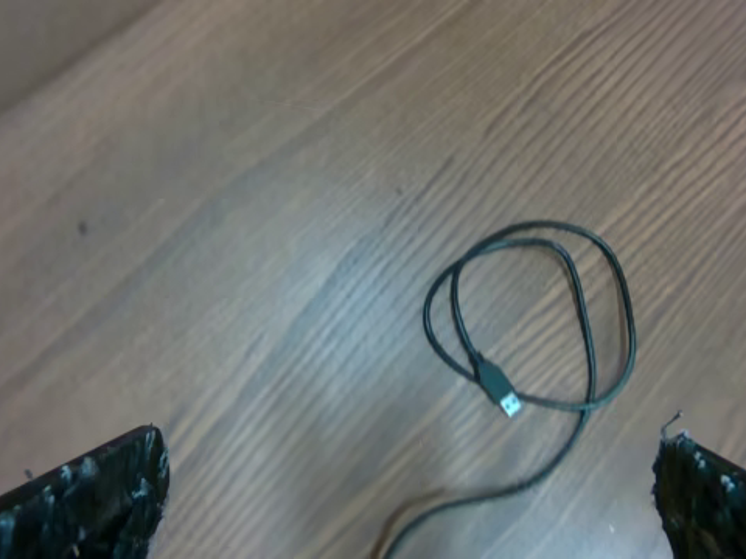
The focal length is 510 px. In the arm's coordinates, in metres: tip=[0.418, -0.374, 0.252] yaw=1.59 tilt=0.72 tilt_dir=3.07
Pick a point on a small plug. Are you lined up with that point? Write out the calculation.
Small plug: pixel (496, 382)
Where the gripper would land, going straight down: (385, 425)
Gap right in the picture ≈ 0.073 m
Gap up in the picture ≈ 0.029 m
Picture right, in the arm's axes = (cos(yaw), sin(yaw)) = (cos(1.59), sin(1.59)) = (-0.019, 1.000)
Picture up, in the arm's axes = (-sin(yaw), cos(yaw)) = (-1.000, -0.019)
Move = gap right × picture right + gap up × picture up = 0.073 × (-0.019, 1.000) + 0.029 × (-1.000, -0.019) = (-0.030, 0.072) m
Target = tip + move = (0.418, -0.374) + (-0.030, 0.072) = (0.388, -0.302) m
Distance to move = √((-0.030)² + 0.072²) = 0.078 m
Lined up (within 0.02 m)? 0.078 ≥ 0.02, so no
